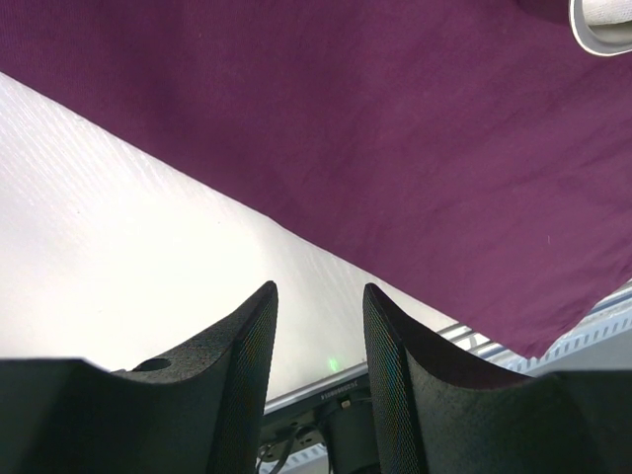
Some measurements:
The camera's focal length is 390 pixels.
* **farther target (the spot at pixel (577, 194), the spot at pixel (598, 107)):** The spot at pixel (577, 194).
* **farther target (the spot at pixel (429, 163), the spot at pixel (516, 453)):** The spot at pixel (429, 163).
* **the spot at pixel (6, 281) distance from lens:** 0.196 meters.
* **the spot at pixel (291, 145) depth value:** 0.189 meters.
* **the spot at pixel (286, 175) z-depth:** 0.199 meters.
* **distance from the spot at pixel (286, 175) to the spot at pixel (429, 163):** 0.081 meters.
